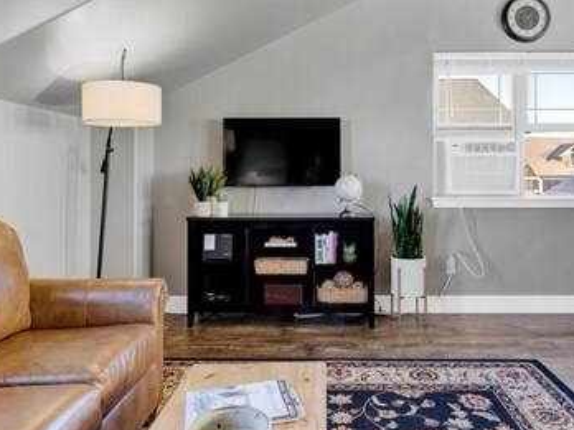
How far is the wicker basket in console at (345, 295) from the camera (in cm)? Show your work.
Edge pixels: (317, 295), (368, 295)
Actual span ≈ 35.4 cm
Span in the image = 368 − 317 = 51 px
Focal length ≈ 480 px
Distance = focal length × actual span / span in the image = 480 × 35.4 / 51 = 333.2 cm
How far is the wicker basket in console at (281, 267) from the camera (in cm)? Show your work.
Edge pixels: (254, 266), (308, 266)
Actual span ≈ 37.5 cm
Span in the image = 308 − 254 = 54 px
Distance = focal length × actual span / span in the image = 480 × 37.5 / 54 = 333.3 cm
